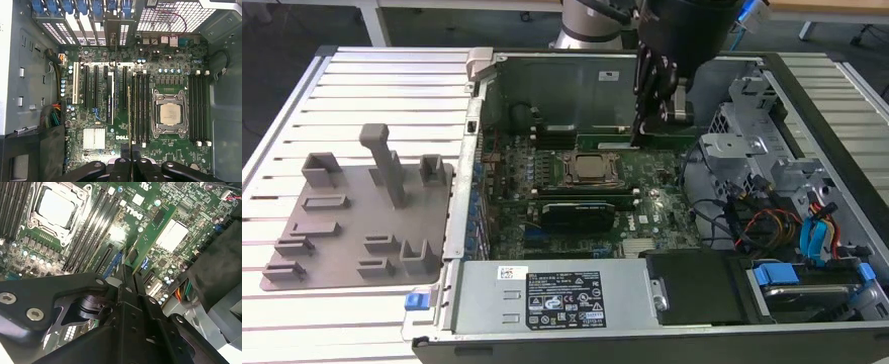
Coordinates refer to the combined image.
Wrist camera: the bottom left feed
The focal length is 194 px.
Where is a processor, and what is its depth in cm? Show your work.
Pixel: (55, 207)
Edges: (41, 201), (70, 217)
Apparent size = √((70 - 41)² + (217 - 201)²) = 33 px
Physical size ≈ 4.5 cm
Depth = focal length · physical size / apparent size = 194 · 4.5 / 33 = 26.5 cm
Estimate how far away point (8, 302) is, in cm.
7.3
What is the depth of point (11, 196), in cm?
27.6
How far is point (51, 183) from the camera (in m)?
0.259
